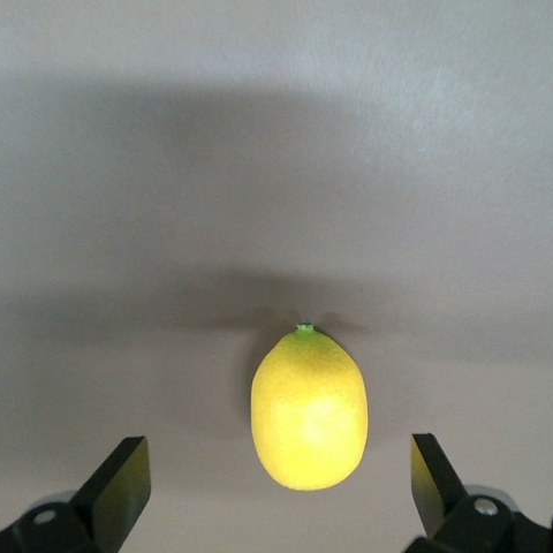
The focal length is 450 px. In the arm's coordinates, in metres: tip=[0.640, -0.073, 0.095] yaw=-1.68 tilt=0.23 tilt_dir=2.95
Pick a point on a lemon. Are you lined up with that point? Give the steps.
Lemon: at (310, 408)
Where the gripper would land: (287, 375)
Error right in the image ≈ 0.010 m
Error up in the image ≈ -0.011 m
Image right, in the arm's axes = (cos(yaw), sin(yaw)) = (cos(-1.68), sin(-1.68)) = (-0.109, -0.994)
Image up, in the arm's axes = (-sin(yaw), cos(yaw)) = (0.994, -0.109)
Move = error right * image right + error up * image up = 0.010 * (-0.109, -0.994) + (-0.011) * (0.994, -0.109) = (-0.012, -0.009) m
Target = tip + move = (0.640, -0.073) + (-0.012, -0.009) = (0.628, -0.082) m
Length of the move = sqrt((-0.012)^2 + (-0.009)^2) = 0.015 m
Lined up (within 0.02 m)? 0.015 < 0.02, so yes
